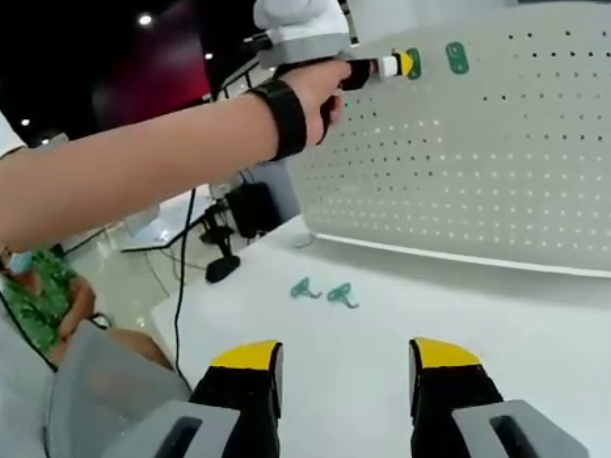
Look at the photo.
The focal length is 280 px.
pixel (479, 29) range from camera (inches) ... 8.7
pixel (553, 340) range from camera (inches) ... 7.9
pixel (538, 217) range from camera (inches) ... 11.0
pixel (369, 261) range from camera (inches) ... 20.0
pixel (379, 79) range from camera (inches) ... 9.1
